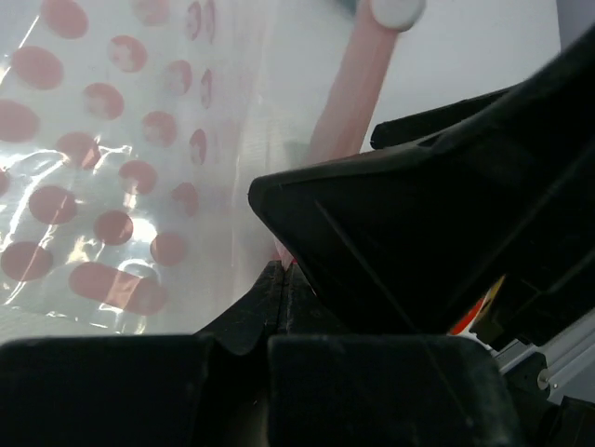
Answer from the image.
nearer item, the spot at pixel (x=310, y=78) vs the spot at pixel (x=167, y=248): The spot at pixel (x=167, y=248)
distance from the spot at pixel (x=448, y=109) to the spot at pixel (x=310, y=78): 19.0 cm
camera-to-spot at pixel (x=261, y=171) distance: 31.0 cm
dist the spot at pixel (x=152, y=65) to the spot at pixel (x=261, y=171): 11.4 cm
front-most of the spot at pixel (x=448, y=109), the spot at pixel (x=152, y=65): The spot at pixel (x=448, y=109)
the spot at pixel (x=221, y=155) or the spot at pixel (x=64, y=285) farther away: The spot at pixel (x=221, y=155)
